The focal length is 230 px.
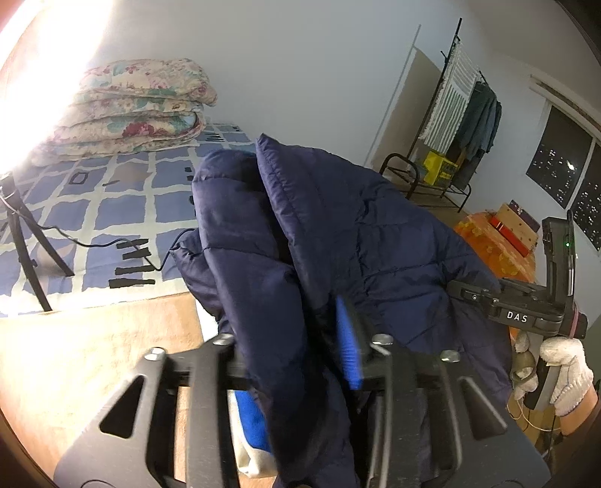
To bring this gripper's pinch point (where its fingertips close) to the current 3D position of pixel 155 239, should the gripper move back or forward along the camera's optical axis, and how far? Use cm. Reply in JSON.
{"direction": "forward", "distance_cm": 21.7}

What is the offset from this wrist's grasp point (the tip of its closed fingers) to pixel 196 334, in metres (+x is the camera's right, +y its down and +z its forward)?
(-0.124, 0.079, 0.111)

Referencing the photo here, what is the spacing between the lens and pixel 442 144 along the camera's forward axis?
5.256ft

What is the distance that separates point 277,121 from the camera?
1.241m

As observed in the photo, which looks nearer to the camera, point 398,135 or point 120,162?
point 120,162

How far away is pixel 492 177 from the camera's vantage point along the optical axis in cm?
212.8

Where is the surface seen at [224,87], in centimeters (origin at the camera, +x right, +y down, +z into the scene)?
(-38.5, -78.1, 95.5)

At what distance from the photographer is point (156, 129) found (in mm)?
546

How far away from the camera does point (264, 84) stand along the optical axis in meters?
1.052

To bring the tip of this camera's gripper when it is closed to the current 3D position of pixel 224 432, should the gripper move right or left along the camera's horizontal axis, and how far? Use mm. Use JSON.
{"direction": "left", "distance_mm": 19}

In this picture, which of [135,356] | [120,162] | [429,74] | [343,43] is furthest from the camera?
[429,74]

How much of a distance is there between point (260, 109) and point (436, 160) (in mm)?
1520

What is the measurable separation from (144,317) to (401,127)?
2.222 metres

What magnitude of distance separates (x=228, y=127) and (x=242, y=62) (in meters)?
0.388

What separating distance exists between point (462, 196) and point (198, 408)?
10.851ft

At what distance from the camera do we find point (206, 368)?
6.2cm

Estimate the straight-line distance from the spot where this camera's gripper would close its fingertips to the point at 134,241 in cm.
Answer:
34.9

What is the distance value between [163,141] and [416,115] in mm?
2130

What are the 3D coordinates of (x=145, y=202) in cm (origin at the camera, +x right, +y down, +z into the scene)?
(-33.0, -7.9, 41.2)

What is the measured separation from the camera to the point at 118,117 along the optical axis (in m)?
0.459

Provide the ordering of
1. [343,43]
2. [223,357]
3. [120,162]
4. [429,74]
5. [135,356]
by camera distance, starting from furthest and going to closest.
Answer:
1. [429,74]
2. [343,43]
3. [120,162]
4. [135,356]
5. [223,357]

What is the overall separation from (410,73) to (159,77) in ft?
6.270

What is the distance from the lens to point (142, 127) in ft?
1.710

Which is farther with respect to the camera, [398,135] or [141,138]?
[398,135]

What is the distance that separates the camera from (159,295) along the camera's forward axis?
26.6 centimetres

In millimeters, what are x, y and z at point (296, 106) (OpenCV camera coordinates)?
(-20, -807, 1236)

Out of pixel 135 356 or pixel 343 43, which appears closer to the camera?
pixel 135 356
